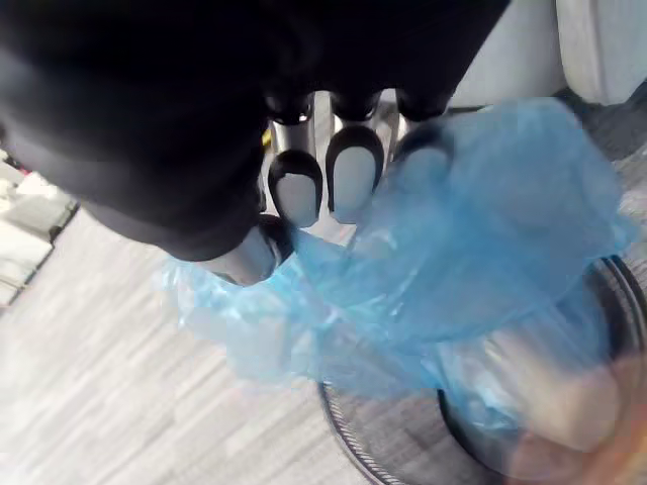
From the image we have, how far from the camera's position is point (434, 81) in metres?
0.072

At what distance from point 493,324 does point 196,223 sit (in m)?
0.115

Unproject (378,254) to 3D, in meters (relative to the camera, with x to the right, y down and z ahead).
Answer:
(0.025, 0.000, 0.120)

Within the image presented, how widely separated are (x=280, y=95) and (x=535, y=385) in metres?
0.266

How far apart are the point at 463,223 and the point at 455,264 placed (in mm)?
16

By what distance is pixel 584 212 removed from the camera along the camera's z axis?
4.25 inches

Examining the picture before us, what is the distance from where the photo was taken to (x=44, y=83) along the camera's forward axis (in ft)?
0.125

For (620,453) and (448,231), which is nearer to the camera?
(448,231)

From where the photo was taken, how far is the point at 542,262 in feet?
0.353

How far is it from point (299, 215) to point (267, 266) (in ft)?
0.080

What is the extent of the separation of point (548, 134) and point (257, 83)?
3.13 inches

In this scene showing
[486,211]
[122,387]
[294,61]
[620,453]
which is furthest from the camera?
[122,387]

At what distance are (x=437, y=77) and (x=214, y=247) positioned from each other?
0.216 feet

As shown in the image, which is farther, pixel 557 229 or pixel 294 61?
pixel 557 229

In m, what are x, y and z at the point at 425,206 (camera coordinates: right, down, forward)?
(0.038, -0.016, 0.106)

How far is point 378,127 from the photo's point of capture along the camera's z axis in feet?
0.443

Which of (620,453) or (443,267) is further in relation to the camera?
(620,453)

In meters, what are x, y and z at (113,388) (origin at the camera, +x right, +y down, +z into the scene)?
(-0.645, 0.432, 0.974)

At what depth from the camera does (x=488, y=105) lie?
43.9 cm

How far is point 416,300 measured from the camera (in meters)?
0.123

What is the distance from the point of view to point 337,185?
0.328 ft

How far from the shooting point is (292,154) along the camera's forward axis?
98 millimetres

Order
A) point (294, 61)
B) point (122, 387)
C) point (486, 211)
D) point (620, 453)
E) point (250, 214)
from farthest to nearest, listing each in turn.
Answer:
1. point (122, 387)
2. point (620, 453)
3. point (486, 211)
4. point (250, 214)
5. point (294, 61)
